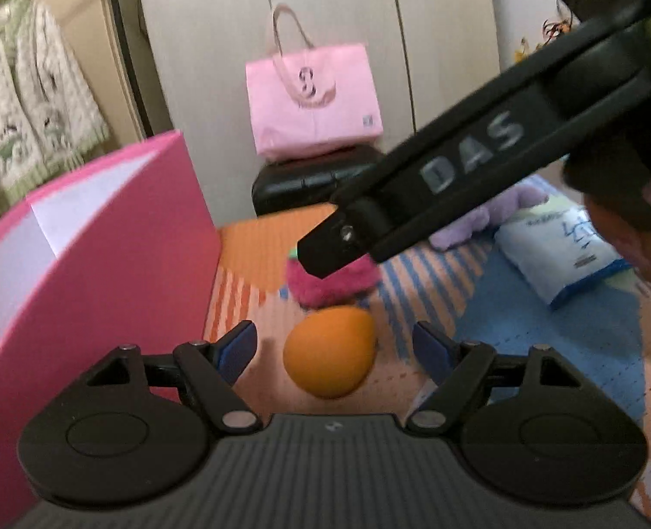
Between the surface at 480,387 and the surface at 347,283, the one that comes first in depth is the surface at 480,387.
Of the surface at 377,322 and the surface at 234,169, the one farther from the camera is the surface at 234,169.
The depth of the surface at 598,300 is 15.0 centimetres.
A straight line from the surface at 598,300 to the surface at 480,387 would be 15.1 centimetres long.
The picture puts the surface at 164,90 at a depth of 72.1 centimetres.
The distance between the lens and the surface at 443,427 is 5.6 centimetres.
